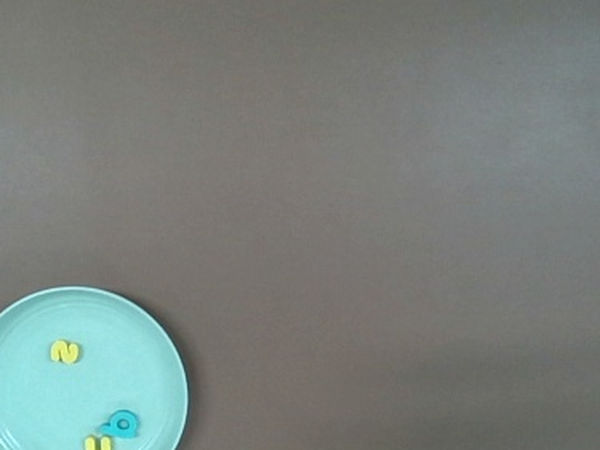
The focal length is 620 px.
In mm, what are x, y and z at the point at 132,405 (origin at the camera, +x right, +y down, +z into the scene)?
(-154, 166, 542)

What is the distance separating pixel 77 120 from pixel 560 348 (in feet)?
1.621

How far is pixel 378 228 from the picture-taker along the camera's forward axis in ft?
1.911

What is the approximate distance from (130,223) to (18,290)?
0.393ft

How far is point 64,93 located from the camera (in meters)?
0.542

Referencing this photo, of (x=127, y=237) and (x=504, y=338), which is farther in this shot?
(x=504, y=338)

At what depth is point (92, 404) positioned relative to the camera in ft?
1.765

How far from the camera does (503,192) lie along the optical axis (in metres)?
0.600

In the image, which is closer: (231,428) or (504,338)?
(231,428)

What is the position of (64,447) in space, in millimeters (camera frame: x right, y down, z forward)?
(-216, 205, 534)

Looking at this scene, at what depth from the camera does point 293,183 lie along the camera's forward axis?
22.49 inches

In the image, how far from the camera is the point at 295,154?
572 millimetres

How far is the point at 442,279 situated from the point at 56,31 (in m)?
0.414

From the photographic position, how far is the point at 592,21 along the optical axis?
0.612m

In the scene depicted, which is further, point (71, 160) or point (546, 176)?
point (546, 176)

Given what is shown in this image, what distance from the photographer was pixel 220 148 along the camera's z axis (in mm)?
562

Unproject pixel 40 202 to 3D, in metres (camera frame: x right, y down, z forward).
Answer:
(-0.233, -0.021, 0.538)

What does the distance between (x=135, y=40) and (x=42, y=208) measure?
0.171m

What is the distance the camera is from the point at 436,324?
1.934ft

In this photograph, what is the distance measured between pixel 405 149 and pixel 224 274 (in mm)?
199

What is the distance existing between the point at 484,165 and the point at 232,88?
239mm
